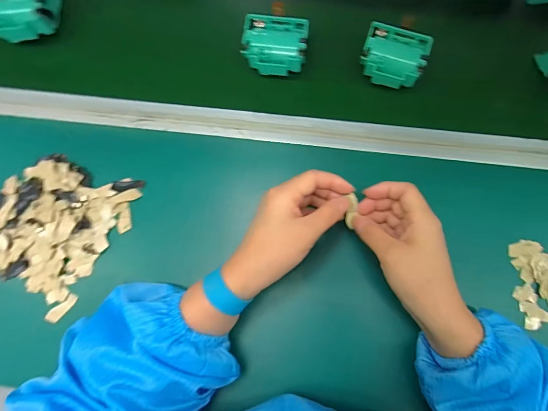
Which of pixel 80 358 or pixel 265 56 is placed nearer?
pixel 80 358

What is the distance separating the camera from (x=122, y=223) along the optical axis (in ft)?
1.340

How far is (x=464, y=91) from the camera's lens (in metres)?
0.441

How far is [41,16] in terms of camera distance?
0.453m

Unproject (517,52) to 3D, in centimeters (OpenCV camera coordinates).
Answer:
(31.0, -19.5, 40.1)

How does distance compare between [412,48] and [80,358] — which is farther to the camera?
[412,48]

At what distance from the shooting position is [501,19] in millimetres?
413

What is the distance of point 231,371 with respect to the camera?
32.8 cm

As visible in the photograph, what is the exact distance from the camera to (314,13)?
0.534 meters

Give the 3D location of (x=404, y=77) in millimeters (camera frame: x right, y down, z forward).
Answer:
(154, -150, 382)

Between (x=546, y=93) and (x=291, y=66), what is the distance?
1.050 ft

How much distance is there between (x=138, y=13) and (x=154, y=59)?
0.064m

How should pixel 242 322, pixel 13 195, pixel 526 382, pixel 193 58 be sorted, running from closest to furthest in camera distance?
1. pixel 526 382
2. pixel 242 322
3. pixel 13 195
4. pixel 193 58

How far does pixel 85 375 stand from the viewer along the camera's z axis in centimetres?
28.6

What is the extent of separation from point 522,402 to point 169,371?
0.286 metres

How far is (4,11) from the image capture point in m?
0.451

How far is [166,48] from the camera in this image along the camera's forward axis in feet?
1.797

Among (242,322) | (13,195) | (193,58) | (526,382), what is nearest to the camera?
(526,382)

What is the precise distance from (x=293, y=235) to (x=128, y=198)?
218 mm

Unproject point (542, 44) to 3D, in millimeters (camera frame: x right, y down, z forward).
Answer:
(343, -205, 399)

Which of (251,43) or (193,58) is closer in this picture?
(251,43)

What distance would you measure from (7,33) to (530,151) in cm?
64.6

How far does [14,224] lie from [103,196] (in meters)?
0.098
